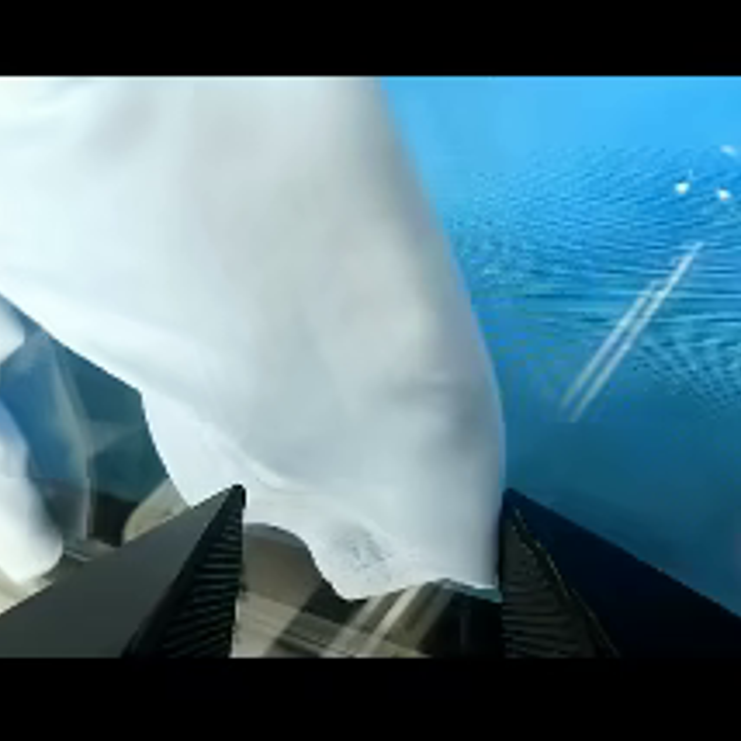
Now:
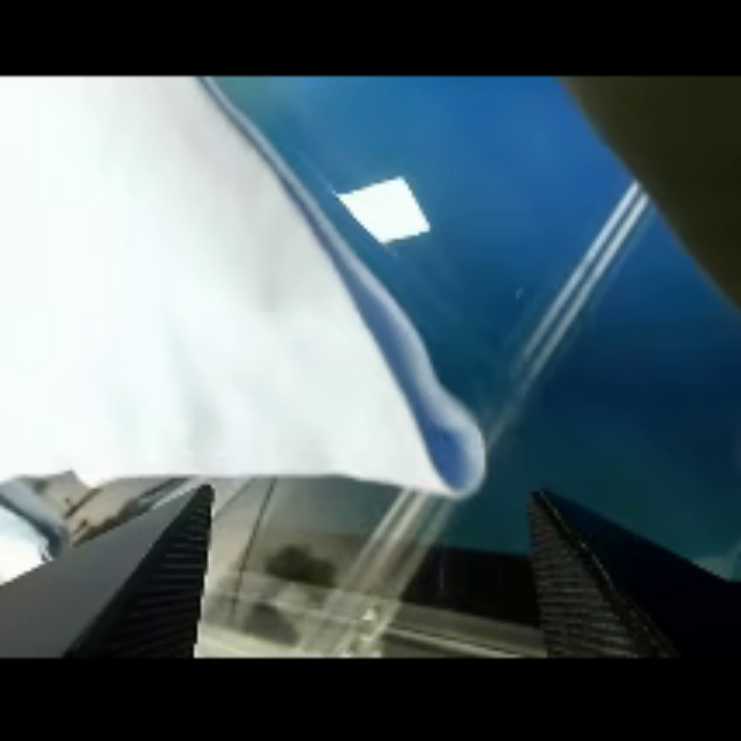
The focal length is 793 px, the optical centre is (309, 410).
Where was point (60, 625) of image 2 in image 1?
on the gripper
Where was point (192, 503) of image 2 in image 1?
on the gripper
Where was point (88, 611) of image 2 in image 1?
on the gripper
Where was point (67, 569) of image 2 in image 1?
on the gripper
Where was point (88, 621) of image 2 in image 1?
on the gripper
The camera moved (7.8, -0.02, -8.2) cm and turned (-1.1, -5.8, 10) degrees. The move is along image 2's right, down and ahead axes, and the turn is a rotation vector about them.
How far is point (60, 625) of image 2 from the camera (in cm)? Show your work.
Match in image 1: it moves with the camera, so can't triangulate
Depth by eye ≈ 11.3 cm
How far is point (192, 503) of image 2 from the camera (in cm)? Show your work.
Match in image 1: it moves with the camera, so can't triangulate
Depth by eye ≈ 15.3 cm
